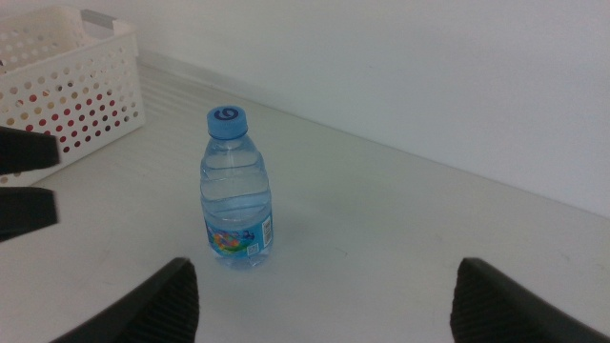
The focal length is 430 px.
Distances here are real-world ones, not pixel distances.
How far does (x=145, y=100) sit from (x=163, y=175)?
21.3cm

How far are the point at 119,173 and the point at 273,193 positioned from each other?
0.200m

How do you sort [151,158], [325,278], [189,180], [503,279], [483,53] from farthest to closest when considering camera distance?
1. [151,158]
2. [189,180]
3. [483,53]
4. [325,278]
5. [503,279]

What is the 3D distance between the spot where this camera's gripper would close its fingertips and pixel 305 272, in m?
0.323

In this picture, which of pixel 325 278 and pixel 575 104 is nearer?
pixel 325 278

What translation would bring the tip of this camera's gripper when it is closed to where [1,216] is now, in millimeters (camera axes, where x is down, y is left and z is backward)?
(-7, 169, -112)

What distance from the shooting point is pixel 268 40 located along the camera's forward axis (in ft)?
2.099

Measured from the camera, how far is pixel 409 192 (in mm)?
533

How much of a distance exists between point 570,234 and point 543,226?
0.027 metres

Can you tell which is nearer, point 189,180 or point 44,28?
point 189,180

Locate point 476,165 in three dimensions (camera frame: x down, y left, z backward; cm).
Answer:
(-0.8, -22.3, -56.4)

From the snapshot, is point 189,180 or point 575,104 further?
point 189,180

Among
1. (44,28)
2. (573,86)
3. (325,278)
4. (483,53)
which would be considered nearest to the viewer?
(325,278)

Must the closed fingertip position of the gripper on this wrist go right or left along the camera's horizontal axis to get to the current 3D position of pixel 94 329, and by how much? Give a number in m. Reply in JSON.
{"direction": "left", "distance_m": 0.045}

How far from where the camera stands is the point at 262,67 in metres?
0.674

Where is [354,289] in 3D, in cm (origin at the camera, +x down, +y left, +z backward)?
(11.4, -4.8, -41.7)

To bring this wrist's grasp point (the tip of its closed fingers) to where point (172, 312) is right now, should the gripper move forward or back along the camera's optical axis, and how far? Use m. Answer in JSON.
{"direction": "back", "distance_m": 0.020}

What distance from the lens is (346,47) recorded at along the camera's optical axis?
0.575 meters

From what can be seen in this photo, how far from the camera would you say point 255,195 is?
377 millimetres

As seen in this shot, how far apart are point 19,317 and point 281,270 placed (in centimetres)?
23.9

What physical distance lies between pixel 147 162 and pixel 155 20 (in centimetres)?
30.6

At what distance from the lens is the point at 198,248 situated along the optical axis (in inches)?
17.98

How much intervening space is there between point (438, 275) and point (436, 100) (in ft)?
0.750

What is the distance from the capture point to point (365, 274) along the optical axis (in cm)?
43.1

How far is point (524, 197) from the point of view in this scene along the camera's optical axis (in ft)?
1.732

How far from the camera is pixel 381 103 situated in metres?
0.593

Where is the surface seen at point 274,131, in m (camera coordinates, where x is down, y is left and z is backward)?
(-0.058, 0.046, -0.641)
